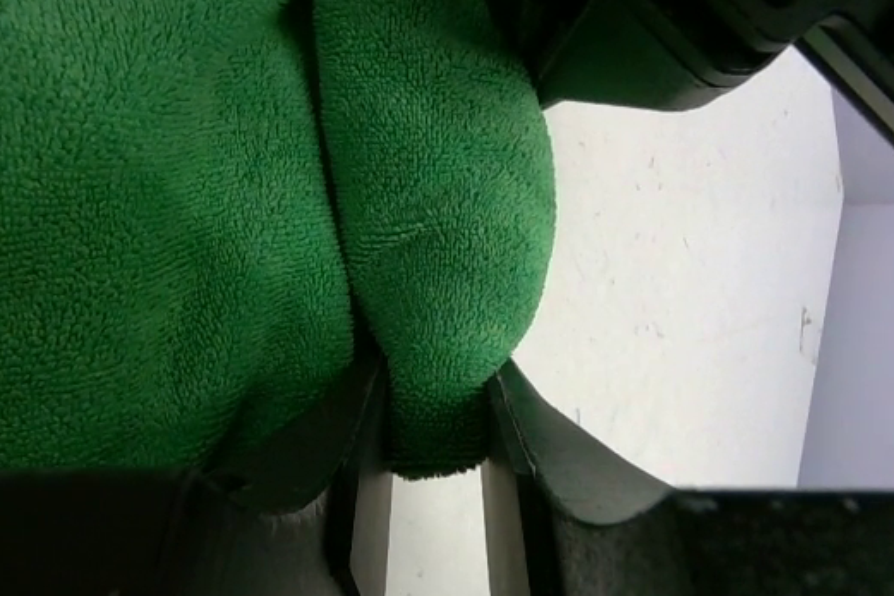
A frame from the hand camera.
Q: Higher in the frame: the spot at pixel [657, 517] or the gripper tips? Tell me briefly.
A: In the frame, the gripper tips appear higher than the spot at pixel [657, 517].
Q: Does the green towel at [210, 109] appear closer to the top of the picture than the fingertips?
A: Yes.
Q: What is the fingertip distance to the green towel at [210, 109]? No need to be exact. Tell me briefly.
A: Approximately 0.07 m.
